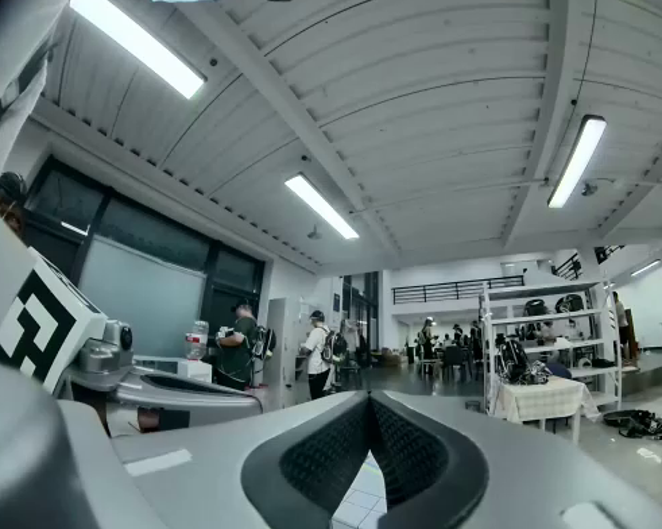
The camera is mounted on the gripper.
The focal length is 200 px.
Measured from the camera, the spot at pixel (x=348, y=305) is 481.9cm away.
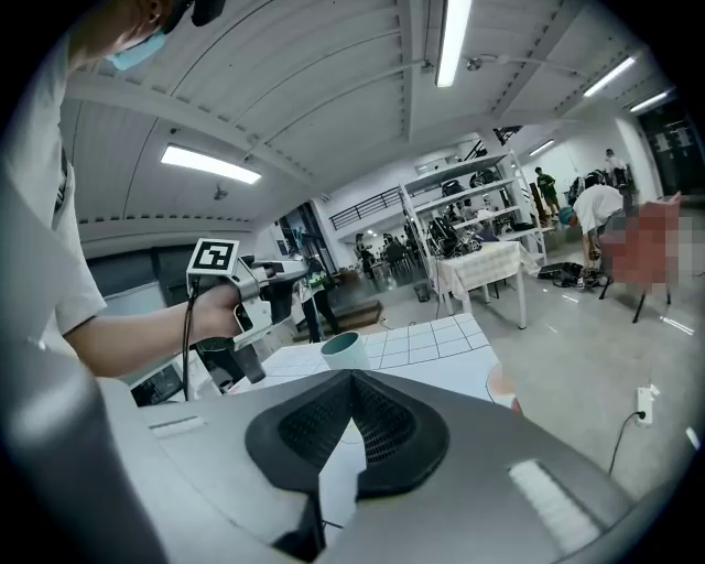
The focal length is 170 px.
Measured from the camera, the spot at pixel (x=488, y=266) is 103.5cm away.
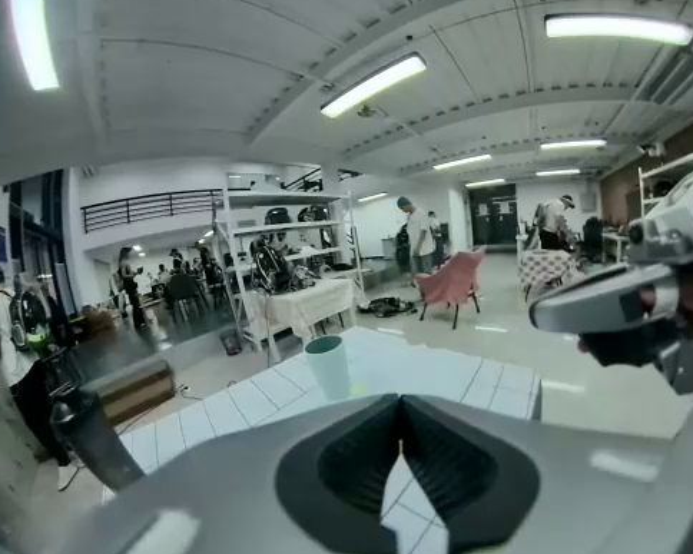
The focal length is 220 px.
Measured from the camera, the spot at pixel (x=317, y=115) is 268.6cm away.
